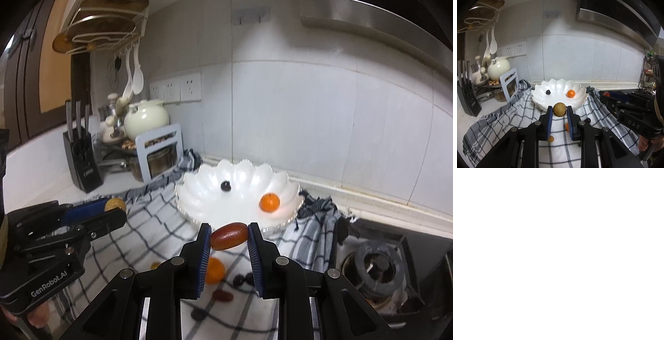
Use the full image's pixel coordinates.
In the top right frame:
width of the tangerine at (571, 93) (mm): 46
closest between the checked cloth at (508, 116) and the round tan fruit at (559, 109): round tan fruit
